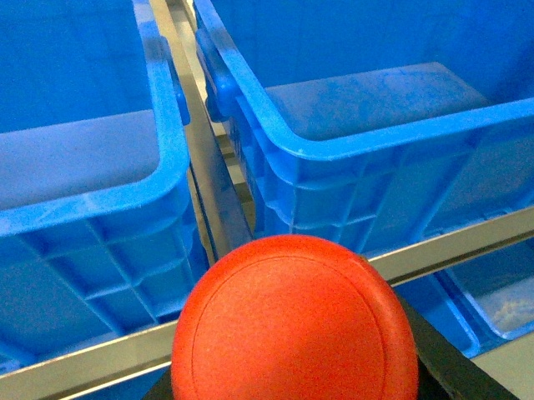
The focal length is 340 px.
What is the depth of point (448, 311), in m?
0.707
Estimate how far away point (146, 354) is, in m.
0.280
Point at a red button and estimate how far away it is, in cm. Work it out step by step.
Pixel: (294, 324)
Edge pixels: (180, 317), (405, 317)
Apparent size = 405 - 180 = 225 px
Physical size ≈ 4.4 cm
Distance from the camera = focal length × physical size / apparent size = 340 × 4.4 / 225 = 6.6 cm
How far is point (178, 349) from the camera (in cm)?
6.4
